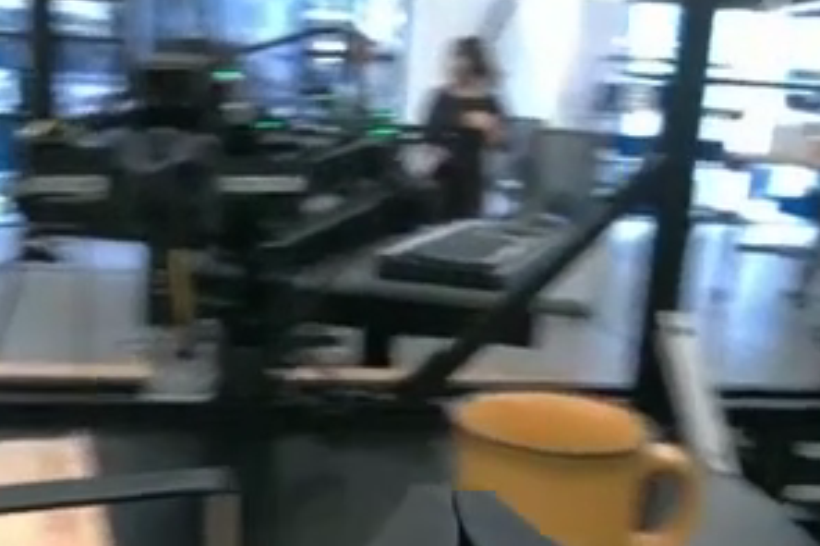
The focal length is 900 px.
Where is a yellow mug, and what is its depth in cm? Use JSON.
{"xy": [558, 450], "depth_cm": 44.5}
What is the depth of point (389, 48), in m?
4.322
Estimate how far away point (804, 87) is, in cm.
442.0
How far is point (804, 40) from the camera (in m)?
4.381
